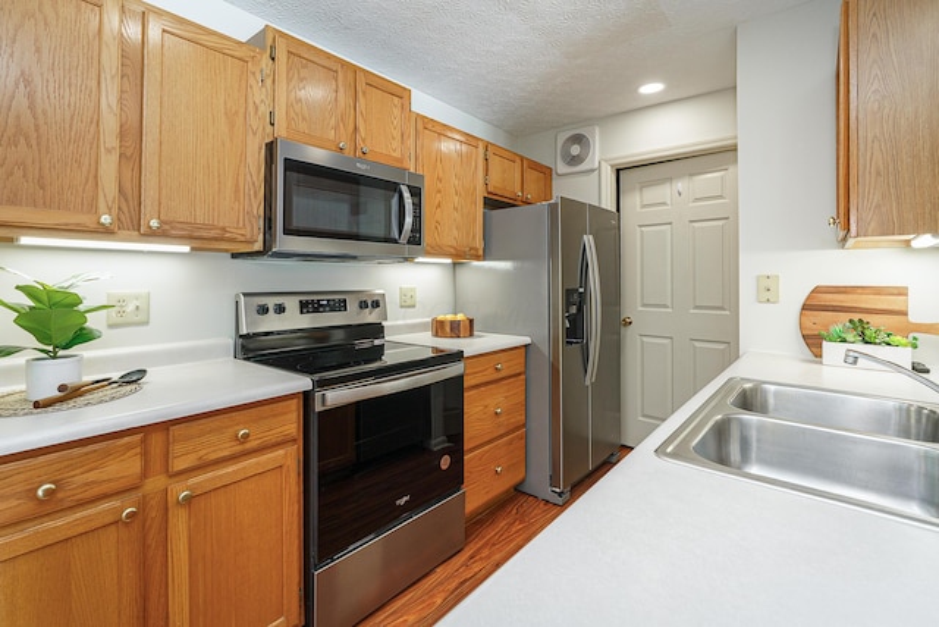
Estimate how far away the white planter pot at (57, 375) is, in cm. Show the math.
Edge pixels: (25, 376), (82, 376)
True size: about 15.0 cm
Apparent size = 82 - 25 = 57 px
Focal length: about 450 px
Distance from the camera = focal length * true size / apparent size = 450 * 15.0 / 57 = 118.4 cm
